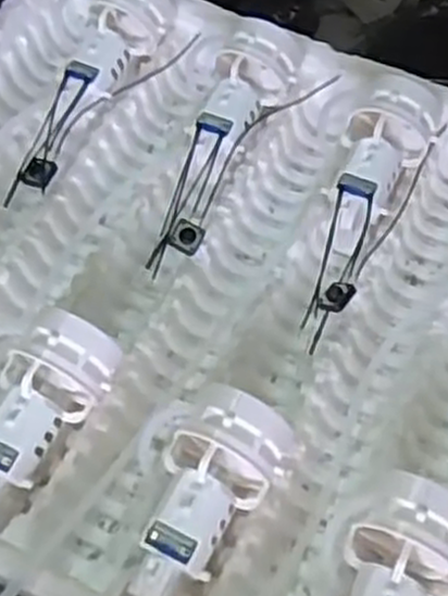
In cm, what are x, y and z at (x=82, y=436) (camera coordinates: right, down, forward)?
(-4.9, 4.7, 30.9)

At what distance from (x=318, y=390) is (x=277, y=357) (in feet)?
0.105

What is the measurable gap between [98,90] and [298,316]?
0.429ft

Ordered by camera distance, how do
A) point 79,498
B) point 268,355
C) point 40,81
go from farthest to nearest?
point 40,81 > point 268,355 > point 79,498

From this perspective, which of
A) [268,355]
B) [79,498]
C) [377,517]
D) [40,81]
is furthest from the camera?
[40,81]

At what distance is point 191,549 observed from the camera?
0.274 meters

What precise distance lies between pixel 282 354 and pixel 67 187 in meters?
0.113

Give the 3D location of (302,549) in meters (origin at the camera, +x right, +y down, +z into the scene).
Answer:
(0.028, 0.086, 0.310)

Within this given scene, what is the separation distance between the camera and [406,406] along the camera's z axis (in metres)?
0.315

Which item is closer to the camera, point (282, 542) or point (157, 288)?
point (282, 542)

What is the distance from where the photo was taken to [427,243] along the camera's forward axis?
0.366 metres

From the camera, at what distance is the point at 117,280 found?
359 mm

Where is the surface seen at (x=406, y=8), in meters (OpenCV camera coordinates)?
(0.095, -0.152, 0.434)

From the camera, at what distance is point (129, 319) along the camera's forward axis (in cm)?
35.5

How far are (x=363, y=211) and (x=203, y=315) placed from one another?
0.077 meters

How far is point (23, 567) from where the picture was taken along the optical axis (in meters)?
0.276

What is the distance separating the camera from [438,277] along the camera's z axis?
0.360 metres

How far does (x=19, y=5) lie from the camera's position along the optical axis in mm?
391

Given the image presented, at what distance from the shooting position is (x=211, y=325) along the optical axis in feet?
1.151

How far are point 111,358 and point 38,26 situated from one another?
0.187m

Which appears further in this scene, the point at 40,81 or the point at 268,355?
the point at 40,81

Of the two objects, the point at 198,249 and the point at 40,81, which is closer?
the point at 198,249

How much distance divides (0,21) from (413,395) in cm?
24.5
